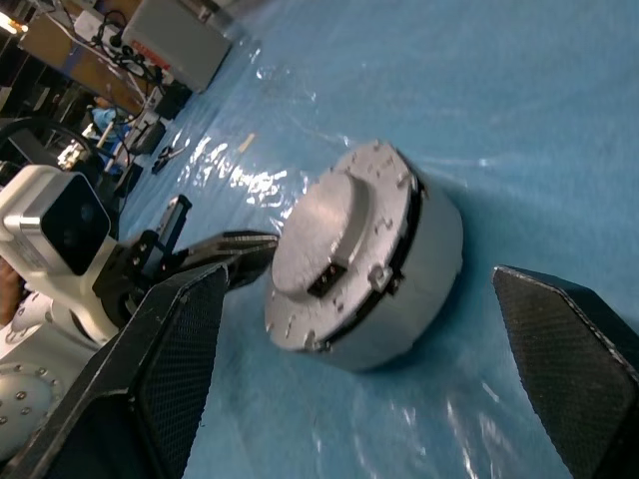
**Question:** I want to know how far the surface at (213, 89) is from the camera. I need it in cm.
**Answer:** ~70.0 centimetres

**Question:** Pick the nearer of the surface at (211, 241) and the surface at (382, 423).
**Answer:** the surface at (382, 423)

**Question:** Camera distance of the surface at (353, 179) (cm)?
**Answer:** ~14.2 centimetres

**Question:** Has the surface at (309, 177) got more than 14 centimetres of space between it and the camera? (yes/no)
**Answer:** yes

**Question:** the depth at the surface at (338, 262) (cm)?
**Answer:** ~13.5 centimetres

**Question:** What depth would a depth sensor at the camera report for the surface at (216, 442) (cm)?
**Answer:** ~22.8 centimetres

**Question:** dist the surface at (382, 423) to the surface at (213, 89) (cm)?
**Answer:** ~67.8 centimetres

